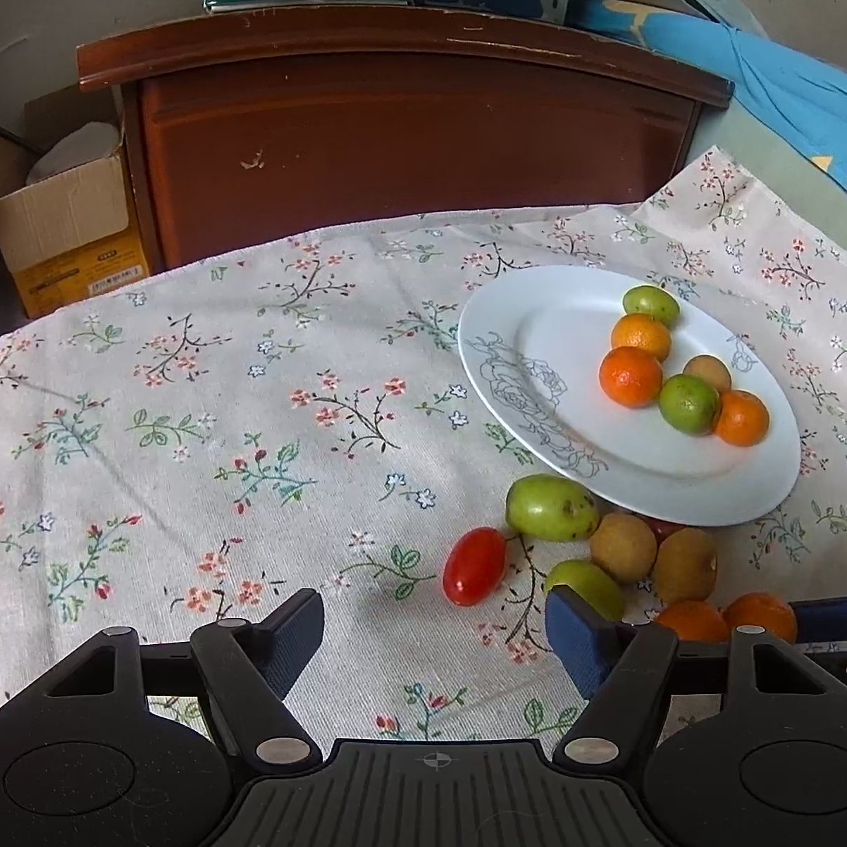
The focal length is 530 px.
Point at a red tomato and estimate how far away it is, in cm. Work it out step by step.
Location: (475, 566)
Endpoints: (454, 603), (496, 530)
Apparent span = √((496 − 454)² + (603 − 530)²) = 84 px
True span ≈ 3.1 cm
Depth = focal length × true span ÷ apparent span = 530 × 3.1 ÷ 84 = 19.6 cm
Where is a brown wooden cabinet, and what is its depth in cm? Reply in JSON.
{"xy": [410, 139], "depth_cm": 29.7}
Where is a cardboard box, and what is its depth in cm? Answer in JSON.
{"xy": [65, 231], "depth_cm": 32.0}
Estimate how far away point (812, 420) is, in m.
0.287
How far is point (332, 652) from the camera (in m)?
0.174
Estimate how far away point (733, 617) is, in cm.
17.6
